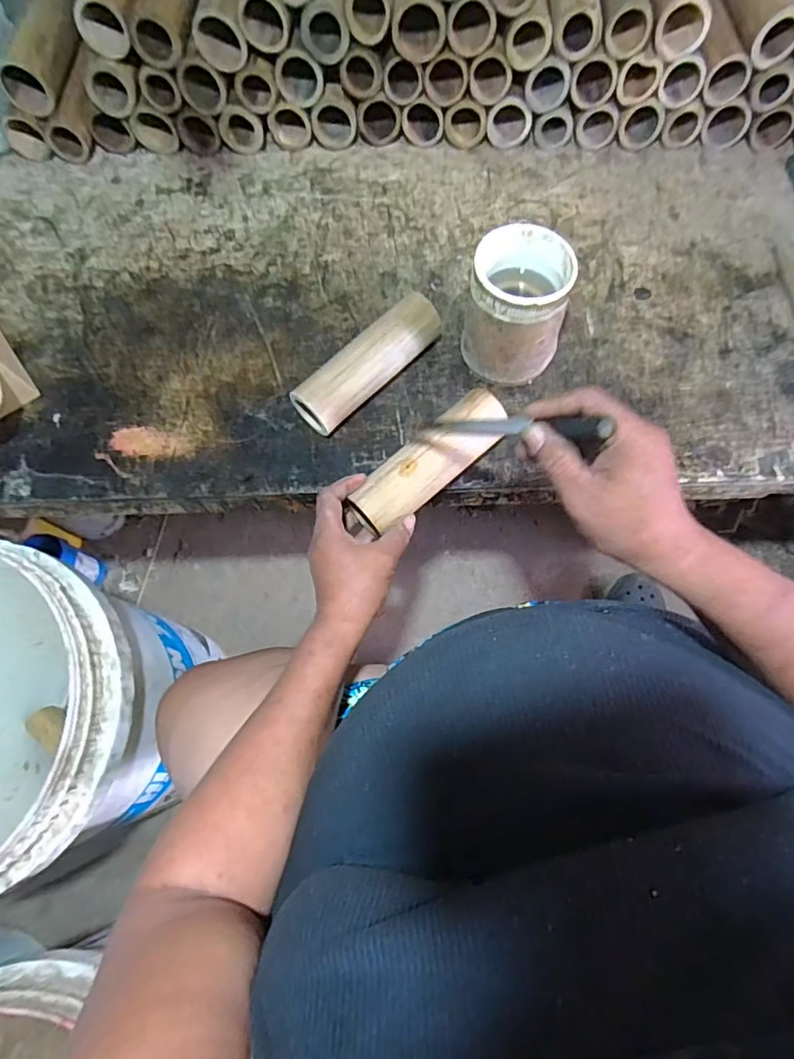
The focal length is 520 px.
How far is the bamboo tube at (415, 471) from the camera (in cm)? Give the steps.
Edge pixels: (349, 529), (501, 403)
Actual span ~ 19.4 cm
Apparent span = sqrt((501 - 349)**2 + (529 - 403)**2) = 197 px
Distance from the camera = focal length * actual span / apparent span = 520 * 19.4 / 197 = 51.2 cm
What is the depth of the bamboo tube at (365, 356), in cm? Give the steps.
Edge pixels: (302, 418), (434, 306)
Actual span ~ 18.8 cm
Apparent span = sqrt((434 - 302)**2 + (418 - 306)**2) = 173 px
Distance from the camera = focal length * actual span / apparent span = 520 * 18.8 / 173 = 56.5 cm
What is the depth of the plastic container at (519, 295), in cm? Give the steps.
Edge pixels: (532, 224), (505, 386)
Actual span ~ 17.2 cm
Apparent span = sqrt((532 - 505)**2 + (386 - 224)**2) = 164 px
Distance from the camera = focal length * actual span / apparent span = 520 * 17.2 / 164 = 54.5 cm
